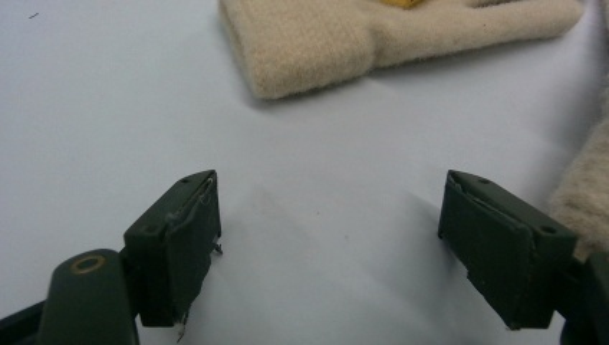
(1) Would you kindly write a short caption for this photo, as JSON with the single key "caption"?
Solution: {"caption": "A gripper's open jaws over a pale surface with beige knitted gloves nearby"}
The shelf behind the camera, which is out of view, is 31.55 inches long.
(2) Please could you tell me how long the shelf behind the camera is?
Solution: 31.55 inches
(3) Let me know the depth of point (315, 48). [mm]
Solution: about 121 mm
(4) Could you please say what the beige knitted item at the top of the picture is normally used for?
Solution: It is normally worn on a hand to protect it or keep it warm.
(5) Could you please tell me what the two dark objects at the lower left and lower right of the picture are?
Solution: They are the jaws of a gripper.
